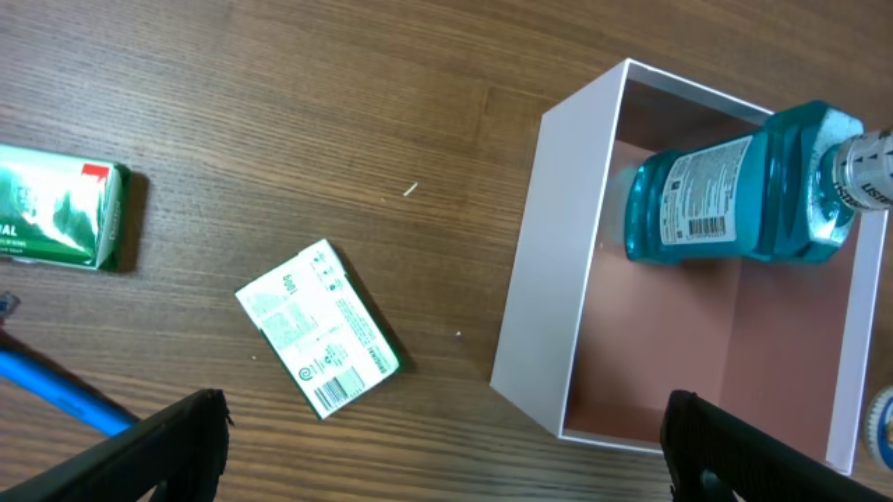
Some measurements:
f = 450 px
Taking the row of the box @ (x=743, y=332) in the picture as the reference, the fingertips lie below it.
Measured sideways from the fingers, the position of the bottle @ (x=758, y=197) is 155mm to the right.
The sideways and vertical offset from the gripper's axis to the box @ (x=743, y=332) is 223mm to the right and 132mm down.
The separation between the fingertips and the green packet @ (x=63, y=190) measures 234mm.
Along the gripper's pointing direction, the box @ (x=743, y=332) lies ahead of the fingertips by 207mm.
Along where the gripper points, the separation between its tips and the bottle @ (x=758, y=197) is 142mm.
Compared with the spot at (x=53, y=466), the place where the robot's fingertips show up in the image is higher.
